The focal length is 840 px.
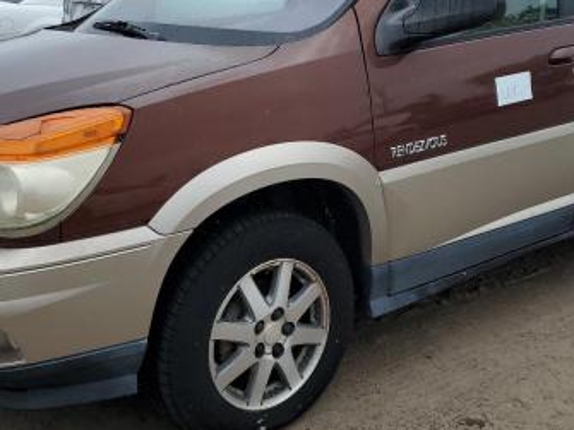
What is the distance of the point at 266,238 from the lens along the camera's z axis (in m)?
2.59

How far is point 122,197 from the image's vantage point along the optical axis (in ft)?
7.59

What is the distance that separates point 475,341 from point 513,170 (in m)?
0.73

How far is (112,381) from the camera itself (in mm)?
2446

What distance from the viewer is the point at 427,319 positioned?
369 cm

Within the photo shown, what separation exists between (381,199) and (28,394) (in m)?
1.25

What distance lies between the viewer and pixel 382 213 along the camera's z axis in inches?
112

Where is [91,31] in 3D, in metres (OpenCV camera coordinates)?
(-0.76, -0.71, 3.26)

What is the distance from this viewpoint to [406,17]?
281 cm

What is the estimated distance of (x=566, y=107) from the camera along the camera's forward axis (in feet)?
11.1

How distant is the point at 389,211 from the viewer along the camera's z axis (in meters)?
2.88

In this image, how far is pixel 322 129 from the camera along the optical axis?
2661 millimetres

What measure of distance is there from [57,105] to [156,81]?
0.97 feet

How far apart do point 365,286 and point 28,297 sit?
1.20 metres

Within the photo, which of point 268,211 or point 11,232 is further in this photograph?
point 268,211

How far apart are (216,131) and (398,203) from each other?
76 centimetres

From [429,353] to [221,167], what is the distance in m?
1.37

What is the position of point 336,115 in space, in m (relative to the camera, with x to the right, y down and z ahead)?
(0.16, -0.32, 2.69)

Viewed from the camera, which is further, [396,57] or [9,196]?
[396,57]

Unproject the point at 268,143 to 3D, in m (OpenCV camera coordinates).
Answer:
(-0.06, -0.22, 2.55)
